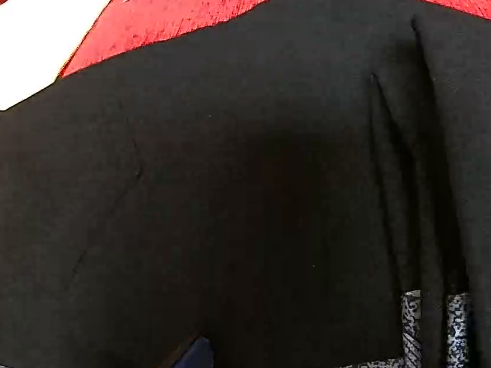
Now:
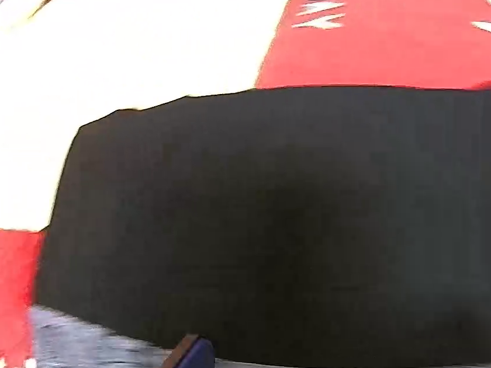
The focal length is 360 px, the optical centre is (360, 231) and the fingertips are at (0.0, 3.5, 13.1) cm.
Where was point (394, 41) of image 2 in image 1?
out of view
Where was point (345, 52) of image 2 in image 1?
[145, 15]
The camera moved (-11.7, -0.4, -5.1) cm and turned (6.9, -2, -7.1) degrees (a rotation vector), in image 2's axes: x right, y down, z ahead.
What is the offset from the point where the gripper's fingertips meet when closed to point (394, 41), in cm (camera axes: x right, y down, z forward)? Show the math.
In image 1: out of view, so can't triangulate
Estimated depth: about 27.8 cm
Right of the camera: about 2.9 cm
Down from the camera: about -16.4 cm
From the fingertips = (right, down, depth) - fingertips = (2.9, -16.4, 27.8) - (0.0, 3.5, 13.1) = (2.9, -19.9, 14.7) cm
Between the fingers? no
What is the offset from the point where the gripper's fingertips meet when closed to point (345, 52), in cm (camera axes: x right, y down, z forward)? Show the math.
In image 1: (145, 15)
Lens distortion: too large to triangulate
Estimated depth: about 26.5 cm
Right of the camera: about -1.3 cm
Down from the camera: about -14.5 cm
From the fingertips = (right, down, depth) - fingertips = (-1.3, -14.5, 26.5) - (0.0, 3.5, 13.1) = (-1.3, -18.0, 13.4) cm
Between the fingers? no
